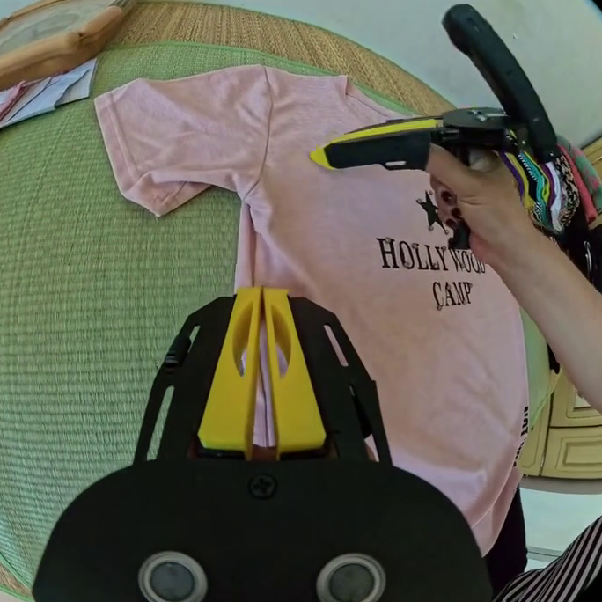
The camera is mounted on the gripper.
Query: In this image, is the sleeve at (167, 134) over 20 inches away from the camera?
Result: No
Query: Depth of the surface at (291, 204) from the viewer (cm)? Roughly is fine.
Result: 26 centimeters
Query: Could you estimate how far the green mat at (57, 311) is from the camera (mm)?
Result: 148 millimeters
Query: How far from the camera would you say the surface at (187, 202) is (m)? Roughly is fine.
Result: 0.22 meters
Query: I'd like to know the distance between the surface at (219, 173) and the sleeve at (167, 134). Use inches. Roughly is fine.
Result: 3 inches
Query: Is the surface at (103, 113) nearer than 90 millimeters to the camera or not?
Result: No
